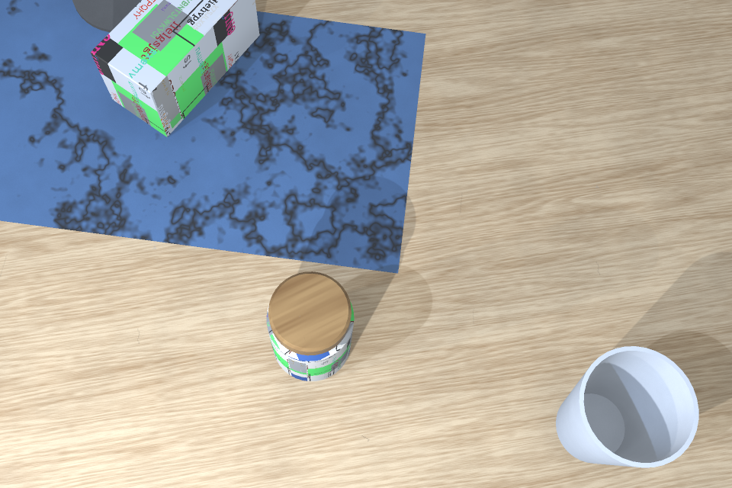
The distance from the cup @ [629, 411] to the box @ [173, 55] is 43.9 cm.
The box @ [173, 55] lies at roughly 63.9 cm from the camera.
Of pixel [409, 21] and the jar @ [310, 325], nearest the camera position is the jar @ [310, 325].
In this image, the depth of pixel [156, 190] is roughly 68.0 cm.
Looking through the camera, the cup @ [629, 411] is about 61.9 cm away.
